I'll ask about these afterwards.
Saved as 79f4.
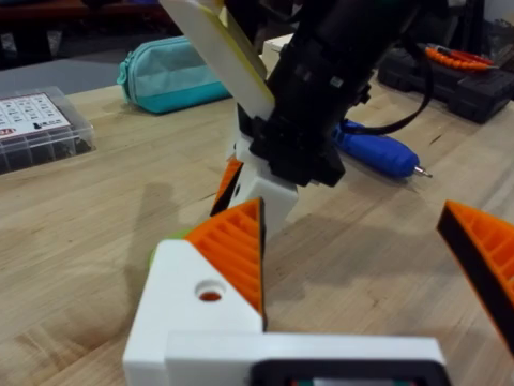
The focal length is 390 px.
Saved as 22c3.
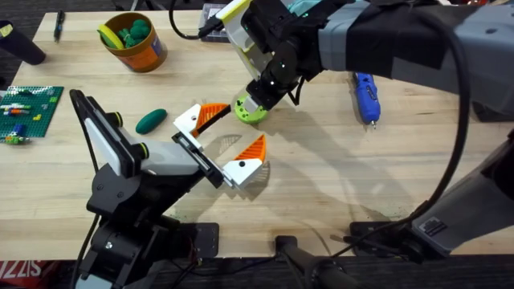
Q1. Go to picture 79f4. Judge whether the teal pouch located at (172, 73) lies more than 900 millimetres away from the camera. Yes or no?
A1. No.

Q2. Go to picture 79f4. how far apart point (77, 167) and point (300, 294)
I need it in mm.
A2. 299 millimetres.

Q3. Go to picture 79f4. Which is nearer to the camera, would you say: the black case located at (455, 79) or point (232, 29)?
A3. Point (232, 29).

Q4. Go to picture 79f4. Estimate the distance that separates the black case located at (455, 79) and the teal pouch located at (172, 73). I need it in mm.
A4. 517 millimetres.

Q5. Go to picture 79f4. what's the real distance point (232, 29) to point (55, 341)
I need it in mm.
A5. 252 millimetres.

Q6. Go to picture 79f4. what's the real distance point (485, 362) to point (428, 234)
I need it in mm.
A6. 154 millimetres.

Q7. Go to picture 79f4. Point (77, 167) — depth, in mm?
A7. 460 millimetres.

